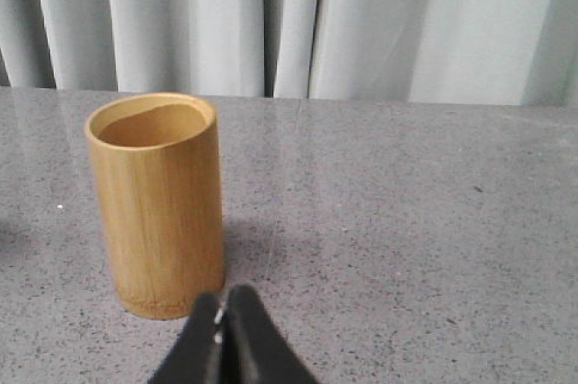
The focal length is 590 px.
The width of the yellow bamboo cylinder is 7 centimetres.
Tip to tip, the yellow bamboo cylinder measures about 15 centimetres.
